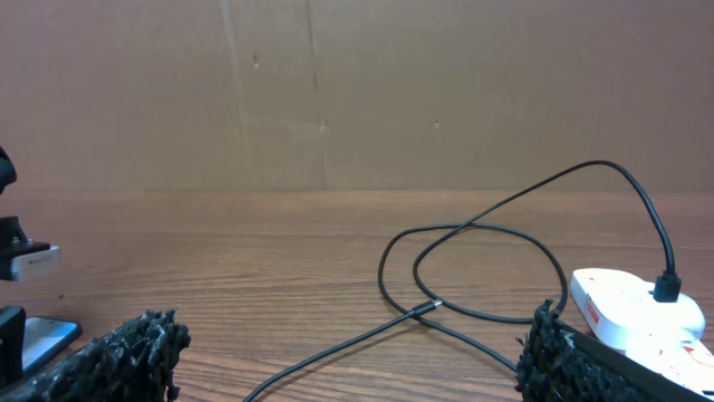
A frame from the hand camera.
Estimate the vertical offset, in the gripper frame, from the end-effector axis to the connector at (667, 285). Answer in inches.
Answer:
down 3.7 inches
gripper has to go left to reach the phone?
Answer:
yep
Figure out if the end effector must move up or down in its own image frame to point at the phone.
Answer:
down
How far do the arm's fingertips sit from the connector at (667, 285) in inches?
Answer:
roughly 11.3 inches
